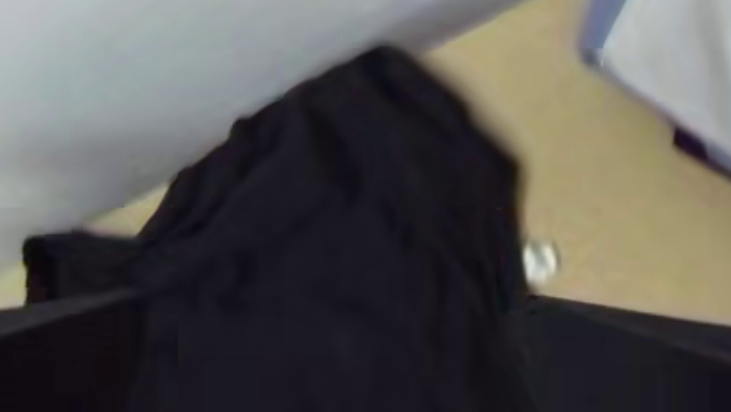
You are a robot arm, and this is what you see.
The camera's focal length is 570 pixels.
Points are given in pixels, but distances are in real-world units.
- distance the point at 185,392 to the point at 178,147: 27.6 cm.
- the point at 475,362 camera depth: 35.7 cm.
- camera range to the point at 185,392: 47.5 cm.
